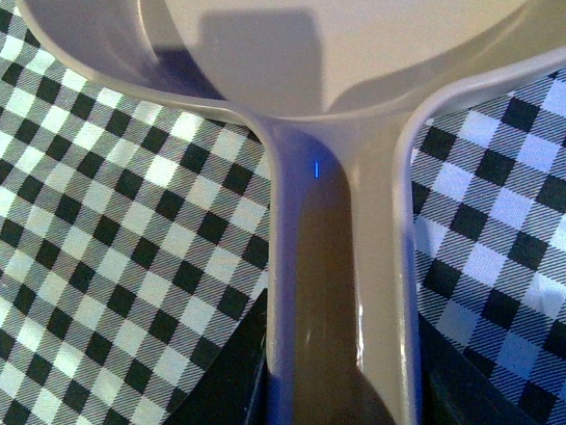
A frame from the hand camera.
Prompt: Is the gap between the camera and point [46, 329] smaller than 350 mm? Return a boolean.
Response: true

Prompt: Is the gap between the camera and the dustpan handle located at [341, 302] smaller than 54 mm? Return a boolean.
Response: false

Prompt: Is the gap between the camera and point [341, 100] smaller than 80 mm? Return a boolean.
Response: false

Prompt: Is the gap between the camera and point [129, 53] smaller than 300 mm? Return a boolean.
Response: true

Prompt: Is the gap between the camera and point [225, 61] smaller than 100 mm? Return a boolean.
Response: false

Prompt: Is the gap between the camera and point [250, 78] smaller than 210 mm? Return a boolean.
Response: true

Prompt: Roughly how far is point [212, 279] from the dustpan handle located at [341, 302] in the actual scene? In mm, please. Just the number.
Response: 71

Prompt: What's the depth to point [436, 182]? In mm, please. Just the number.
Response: 137

